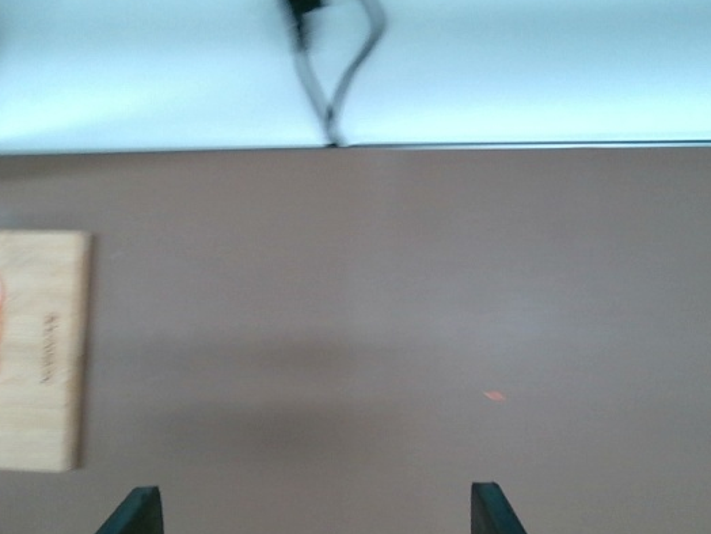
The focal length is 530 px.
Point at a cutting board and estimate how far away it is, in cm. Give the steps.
Location: (21, 423)
Opposite edges: (2, 231), (2, 468)
Apparent size = 468 - 231 = 237 px
Physical size ≈ 23.9 cm
Depth = focal length × physical size / apparent size = 530 × 23.9 / 237 = 53.4 cm
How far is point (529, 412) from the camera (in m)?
0.489
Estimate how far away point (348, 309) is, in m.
0.513
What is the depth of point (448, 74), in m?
0.525
